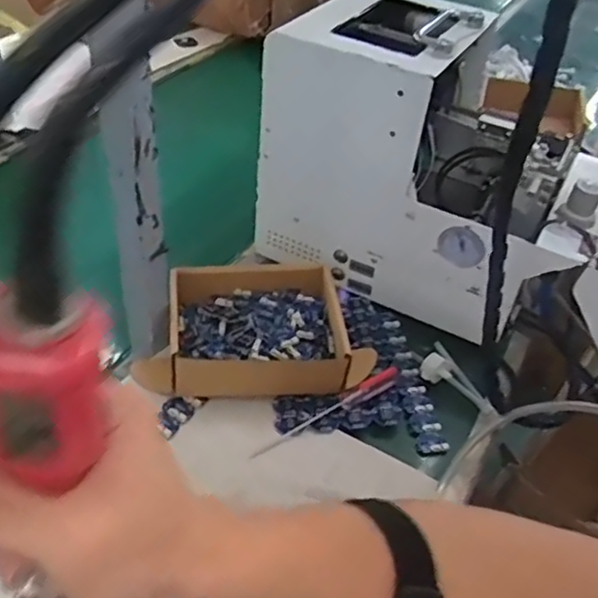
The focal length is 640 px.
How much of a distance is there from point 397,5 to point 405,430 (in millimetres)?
435

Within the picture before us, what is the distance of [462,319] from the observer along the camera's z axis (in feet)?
2.19

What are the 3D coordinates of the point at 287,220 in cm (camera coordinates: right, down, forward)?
(-1.3, -8.5, 69.7)

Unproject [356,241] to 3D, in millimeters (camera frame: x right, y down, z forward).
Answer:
(60, -60, 672)

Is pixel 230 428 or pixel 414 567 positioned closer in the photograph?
pixel 414 567

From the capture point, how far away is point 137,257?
0.55 m

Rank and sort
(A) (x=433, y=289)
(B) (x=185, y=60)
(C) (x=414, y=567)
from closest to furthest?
1. (C) (x=414, y=567)
2. (A) (x=433, y=289)
3. (B) (x=185, y=60)

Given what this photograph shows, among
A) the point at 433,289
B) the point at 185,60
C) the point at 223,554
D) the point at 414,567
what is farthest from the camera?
the point at 185,60

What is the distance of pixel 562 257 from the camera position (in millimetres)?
579

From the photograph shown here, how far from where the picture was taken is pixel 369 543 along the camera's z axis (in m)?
0.29

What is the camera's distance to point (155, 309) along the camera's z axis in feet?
1.93

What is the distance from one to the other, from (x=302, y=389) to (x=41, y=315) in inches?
17.30

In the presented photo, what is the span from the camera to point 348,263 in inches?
27.27

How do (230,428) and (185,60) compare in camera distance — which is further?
(185,60)

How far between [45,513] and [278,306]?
0.45 meters

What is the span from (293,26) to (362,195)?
16.6 centimetres

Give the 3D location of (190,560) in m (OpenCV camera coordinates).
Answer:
(-0.043, 0.103, 0.253)

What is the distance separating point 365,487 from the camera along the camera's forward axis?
1.819 feet

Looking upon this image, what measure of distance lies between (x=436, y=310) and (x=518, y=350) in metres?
0.12

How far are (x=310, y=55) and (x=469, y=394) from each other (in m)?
0.35

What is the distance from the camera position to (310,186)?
655 mm

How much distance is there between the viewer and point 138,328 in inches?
23.59

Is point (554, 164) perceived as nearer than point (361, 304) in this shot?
Yes
